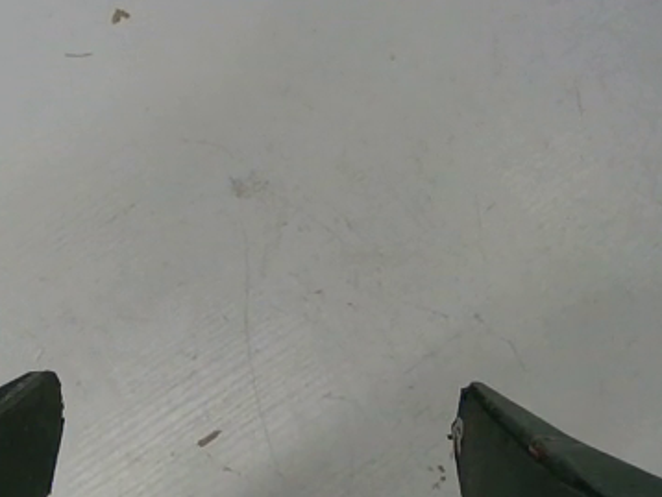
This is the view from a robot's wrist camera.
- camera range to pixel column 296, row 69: 40 centimeters
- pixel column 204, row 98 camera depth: 39 centimeters
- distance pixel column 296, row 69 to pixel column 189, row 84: 6 centimeters
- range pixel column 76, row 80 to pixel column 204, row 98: 7 centimeters
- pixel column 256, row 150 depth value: 38 centimeters
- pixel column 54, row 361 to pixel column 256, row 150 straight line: 15 centimeters
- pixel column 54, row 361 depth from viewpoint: 35 centimeters
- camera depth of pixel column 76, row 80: 39 centimeters
